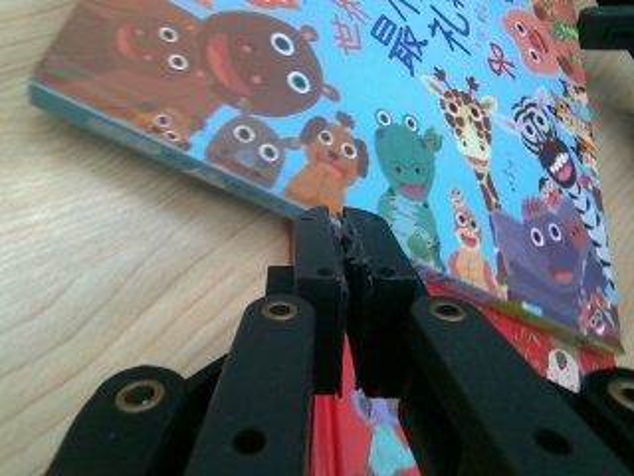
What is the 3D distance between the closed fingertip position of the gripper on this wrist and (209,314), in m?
0.04

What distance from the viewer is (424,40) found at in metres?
0.21

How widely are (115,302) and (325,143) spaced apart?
8.6cm

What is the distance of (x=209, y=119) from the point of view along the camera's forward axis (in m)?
0.13

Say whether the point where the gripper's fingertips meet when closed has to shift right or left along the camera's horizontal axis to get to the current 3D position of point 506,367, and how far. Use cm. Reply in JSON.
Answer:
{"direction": "right", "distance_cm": 2.2}

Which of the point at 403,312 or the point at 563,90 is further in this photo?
the point at 563,90

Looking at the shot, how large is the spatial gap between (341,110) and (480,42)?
0.12 meters

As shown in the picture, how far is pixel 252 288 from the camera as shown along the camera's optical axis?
0.14 m

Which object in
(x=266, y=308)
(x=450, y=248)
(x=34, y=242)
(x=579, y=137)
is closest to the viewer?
(x=266, y=308)

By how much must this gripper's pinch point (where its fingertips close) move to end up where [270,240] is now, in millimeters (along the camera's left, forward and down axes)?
(20, 38, -5)

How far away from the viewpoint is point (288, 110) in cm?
14.9

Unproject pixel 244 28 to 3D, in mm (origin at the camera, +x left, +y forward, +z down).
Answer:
(26, 150, -74)

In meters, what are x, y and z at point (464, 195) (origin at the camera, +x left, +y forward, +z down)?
(-0.062, 0.185, -0.018)

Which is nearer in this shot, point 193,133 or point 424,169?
point 193,133

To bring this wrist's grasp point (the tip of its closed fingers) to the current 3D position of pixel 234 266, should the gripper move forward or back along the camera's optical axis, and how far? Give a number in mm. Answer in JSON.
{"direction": "forward", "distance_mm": 27}

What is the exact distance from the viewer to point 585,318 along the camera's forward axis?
20.2 cm

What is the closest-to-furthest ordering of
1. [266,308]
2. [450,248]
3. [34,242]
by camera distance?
[266,308]
[34,242]
[450,248]

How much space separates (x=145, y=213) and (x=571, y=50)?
30.4 cm

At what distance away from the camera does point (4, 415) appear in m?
0.10

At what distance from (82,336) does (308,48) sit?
0.415 feet

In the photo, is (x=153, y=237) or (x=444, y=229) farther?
(x=444, y=229)

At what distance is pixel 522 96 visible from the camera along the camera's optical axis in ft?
0.79

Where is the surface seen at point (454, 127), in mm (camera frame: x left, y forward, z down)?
(-62, 197, -50)

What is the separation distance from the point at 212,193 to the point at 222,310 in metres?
0.04

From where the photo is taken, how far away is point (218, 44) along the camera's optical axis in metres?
0.14

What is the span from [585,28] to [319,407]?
319 mm

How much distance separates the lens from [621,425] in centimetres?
5.3
